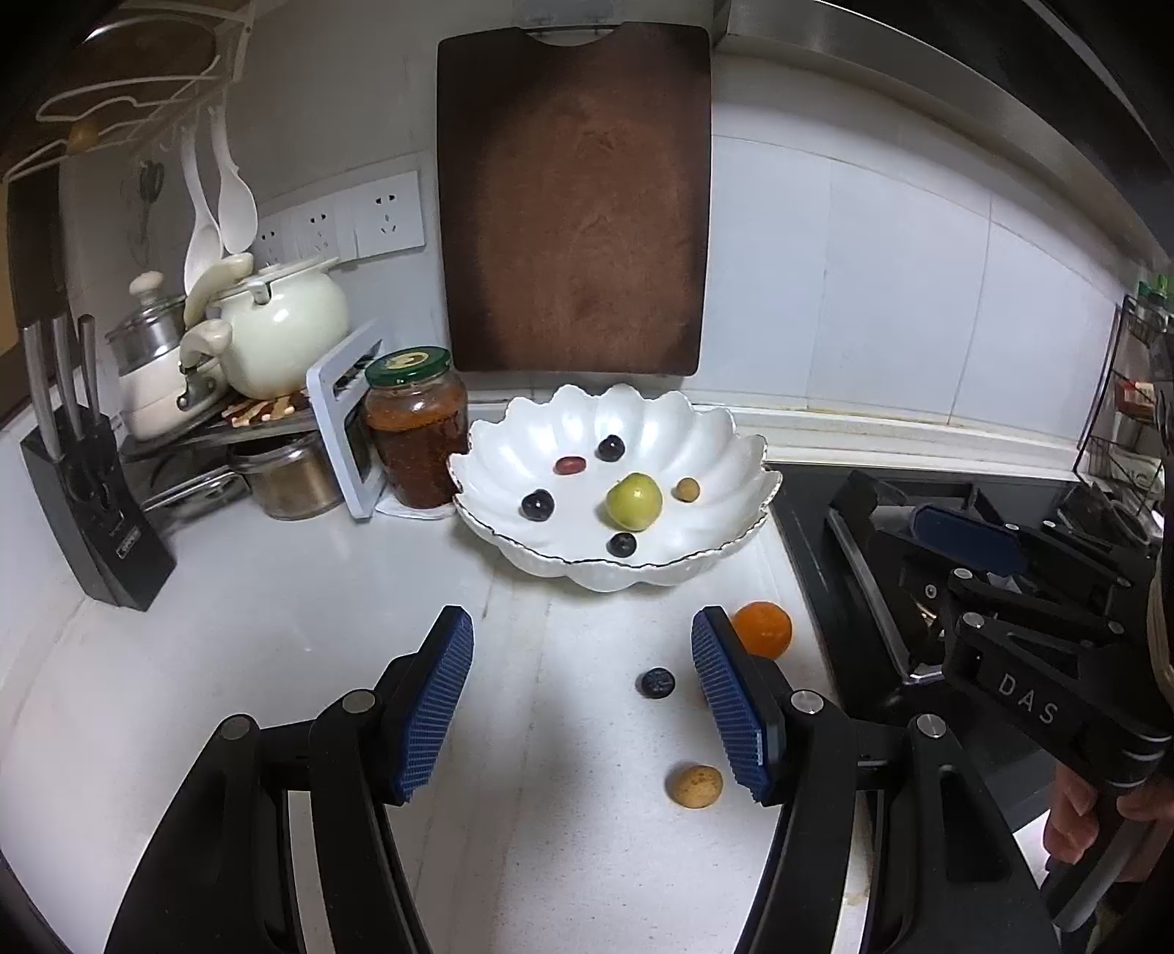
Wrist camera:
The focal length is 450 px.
A string stretched from the green fruit @ column 634, row 501 to the white kettle @ column 282, row 323 would measure 368 millimeters.
The distance separating the small tan fruit @ column 688, row 489 and the white scalloped bowl @ column 704, row 439 is roughly 74 millimeters.
The real-world distance between the jar @ column 416, row 430 and the wooden cutting board @ column 577, row 197 is approximately 269 millimeters.
The picture puts the wooden cutting board at a depth of 364 millimeters.
